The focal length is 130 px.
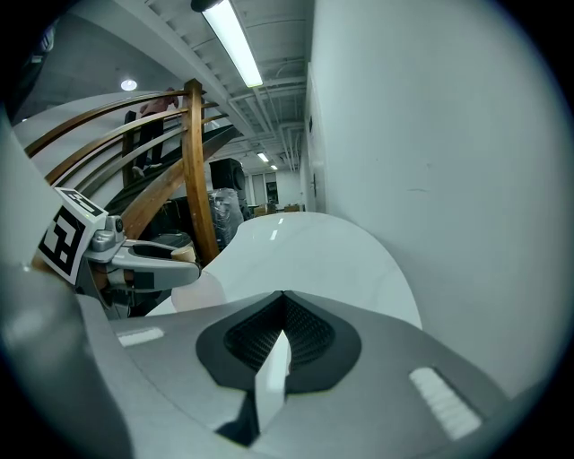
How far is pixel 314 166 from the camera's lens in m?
1.655

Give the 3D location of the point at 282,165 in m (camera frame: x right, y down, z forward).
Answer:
(-0.069, -1.703, 3.554)

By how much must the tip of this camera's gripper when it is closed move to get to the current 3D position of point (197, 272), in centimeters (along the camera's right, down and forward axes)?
(-9.3, -0.1, 2.8)

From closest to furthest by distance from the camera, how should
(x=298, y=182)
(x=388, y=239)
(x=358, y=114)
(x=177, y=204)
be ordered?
(x=388, y=239)
(x=358, y=114)
(x=177, y=204)
(x=298, y=182)

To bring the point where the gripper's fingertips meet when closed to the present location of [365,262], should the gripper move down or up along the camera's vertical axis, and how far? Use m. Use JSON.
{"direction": "down", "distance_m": 0.030}

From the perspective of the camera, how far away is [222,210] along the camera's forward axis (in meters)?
1.634

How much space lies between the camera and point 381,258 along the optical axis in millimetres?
284

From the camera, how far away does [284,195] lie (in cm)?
414.3

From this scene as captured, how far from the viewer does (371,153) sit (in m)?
0.362

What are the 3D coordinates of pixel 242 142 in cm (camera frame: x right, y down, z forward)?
(-101.7, -202.1, 284.2)

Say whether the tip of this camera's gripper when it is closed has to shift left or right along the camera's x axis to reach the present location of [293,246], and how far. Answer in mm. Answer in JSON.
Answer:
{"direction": "right", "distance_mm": 34}

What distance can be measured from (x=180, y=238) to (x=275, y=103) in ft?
7.139

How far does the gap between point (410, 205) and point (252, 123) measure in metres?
3.075

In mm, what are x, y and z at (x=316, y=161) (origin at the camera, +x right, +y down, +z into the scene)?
(365, -777, 1503)

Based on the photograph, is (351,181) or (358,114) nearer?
(358,114)

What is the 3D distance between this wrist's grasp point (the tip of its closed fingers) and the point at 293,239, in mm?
385

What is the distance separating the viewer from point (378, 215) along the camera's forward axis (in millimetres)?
375

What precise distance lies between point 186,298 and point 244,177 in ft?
9.584

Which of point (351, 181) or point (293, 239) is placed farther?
point (351, 181)

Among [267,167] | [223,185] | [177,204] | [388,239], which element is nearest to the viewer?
[388,239]

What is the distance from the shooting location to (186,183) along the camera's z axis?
43.28 inches

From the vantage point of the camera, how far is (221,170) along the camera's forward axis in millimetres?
2256

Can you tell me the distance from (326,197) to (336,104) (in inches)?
25.36

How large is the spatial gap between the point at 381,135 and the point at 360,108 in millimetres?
164

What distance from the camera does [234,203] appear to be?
1.858m

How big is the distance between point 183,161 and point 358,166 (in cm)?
143.7
